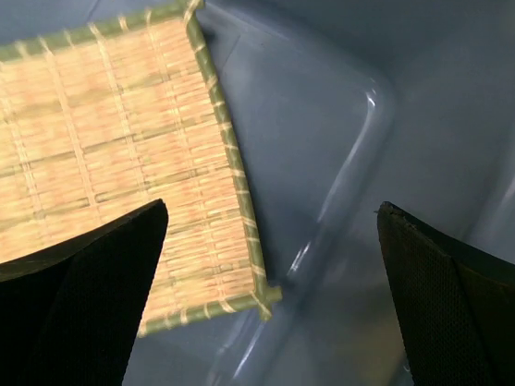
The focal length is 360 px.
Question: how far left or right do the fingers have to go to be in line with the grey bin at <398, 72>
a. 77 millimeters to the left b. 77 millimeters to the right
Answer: b

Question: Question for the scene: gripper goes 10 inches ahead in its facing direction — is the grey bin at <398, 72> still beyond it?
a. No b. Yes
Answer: a

